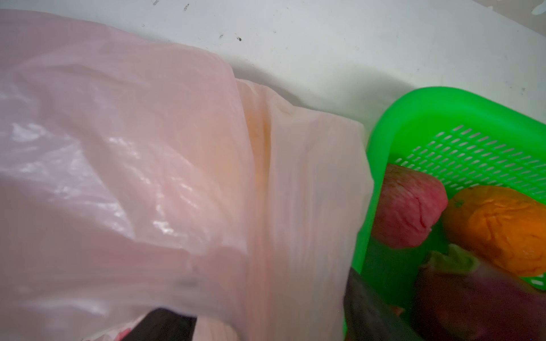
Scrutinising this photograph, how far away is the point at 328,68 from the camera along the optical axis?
0.256 meters

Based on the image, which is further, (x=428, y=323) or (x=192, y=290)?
(x=428, y=323)

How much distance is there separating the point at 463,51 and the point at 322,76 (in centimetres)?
23.2

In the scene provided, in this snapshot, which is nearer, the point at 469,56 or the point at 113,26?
the point at 113,26

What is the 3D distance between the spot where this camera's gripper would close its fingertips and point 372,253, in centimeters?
15.3

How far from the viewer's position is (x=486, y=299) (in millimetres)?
130

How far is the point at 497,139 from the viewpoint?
153mm

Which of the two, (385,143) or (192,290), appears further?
(385,143)

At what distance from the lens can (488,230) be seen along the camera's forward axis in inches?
6.48

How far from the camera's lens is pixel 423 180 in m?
0.156

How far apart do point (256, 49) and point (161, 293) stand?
266mm

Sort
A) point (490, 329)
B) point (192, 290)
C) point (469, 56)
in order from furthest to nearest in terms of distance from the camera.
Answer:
point (469, 56), point (490, 329), point (192, 290)

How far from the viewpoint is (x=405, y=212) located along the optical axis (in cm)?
15.1

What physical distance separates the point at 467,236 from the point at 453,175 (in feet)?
0.186

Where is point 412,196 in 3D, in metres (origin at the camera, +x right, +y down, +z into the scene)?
(0.111, 0.021, 0.151)

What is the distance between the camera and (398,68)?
0.268 meters

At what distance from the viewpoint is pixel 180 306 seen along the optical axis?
0.246 ft

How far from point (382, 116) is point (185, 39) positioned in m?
0.251

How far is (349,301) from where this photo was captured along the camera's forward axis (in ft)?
0.283

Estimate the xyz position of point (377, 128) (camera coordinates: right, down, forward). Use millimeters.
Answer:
(76, -26, 137)

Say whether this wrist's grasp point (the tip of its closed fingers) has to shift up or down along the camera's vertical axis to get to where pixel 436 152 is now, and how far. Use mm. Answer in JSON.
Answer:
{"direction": "up", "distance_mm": 65}

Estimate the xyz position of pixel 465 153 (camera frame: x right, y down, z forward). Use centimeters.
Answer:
(17.8, -1.2, 17.4)

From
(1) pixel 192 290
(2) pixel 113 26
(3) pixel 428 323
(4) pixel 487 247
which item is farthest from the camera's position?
(2) pixel 113 26

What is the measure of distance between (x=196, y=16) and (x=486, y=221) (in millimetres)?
382

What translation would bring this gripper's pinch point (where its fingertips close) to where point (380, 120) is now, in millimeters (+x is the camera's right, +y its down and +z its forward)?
(79, -83, 44)

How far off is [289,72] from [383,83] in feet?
0.423

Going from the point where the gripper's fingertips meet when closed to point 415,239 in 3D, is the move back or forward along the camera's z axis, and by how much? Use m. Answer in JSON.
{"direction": "forward", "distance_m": 0.057}
